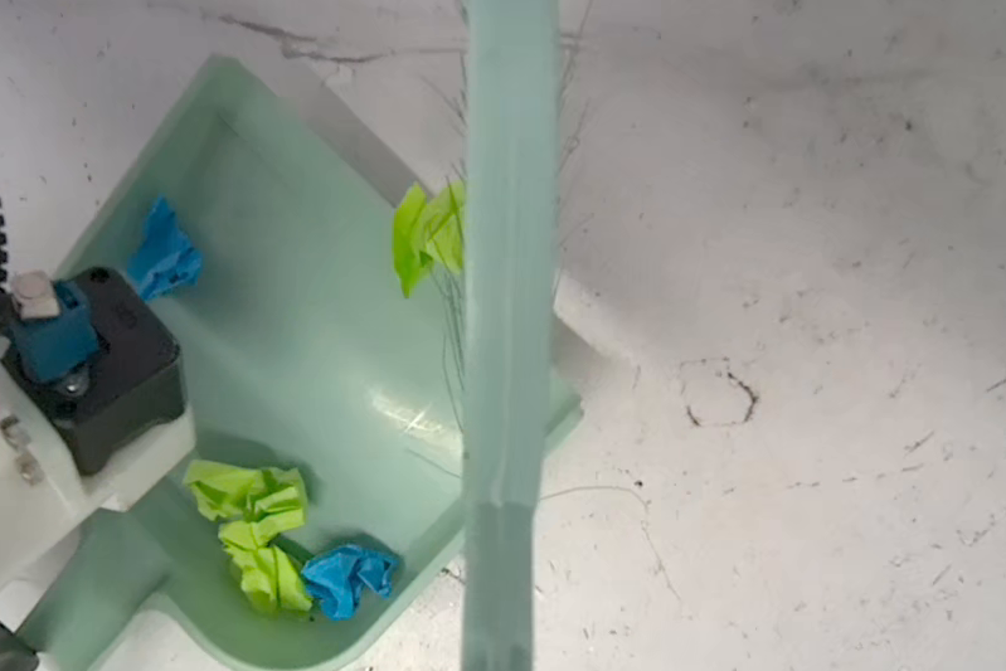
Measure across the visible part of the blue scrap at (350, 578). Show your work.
Actual size ≈ 2.9 cm
Edge pixels: (313, 597), (395, 556)
Apparent size = sqrt((395 - 313)^2 + (597 - 556)^2) = 92 px
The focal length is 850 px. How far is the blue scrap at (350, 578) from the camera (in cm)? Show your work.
Depth = focal length * actual size / apparent size = 850 * 2.9 / 92 = 26.8 cm
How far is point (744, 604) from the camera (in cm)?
26.0
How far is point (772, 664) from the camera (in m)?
0.259
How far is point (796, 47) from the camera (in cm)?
24.8
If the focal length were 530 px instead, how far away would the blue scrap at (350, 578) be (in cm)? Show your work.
Depth = focal length * actual size / apparent size = 530 * 2.9 / 92 = 16.7 cm
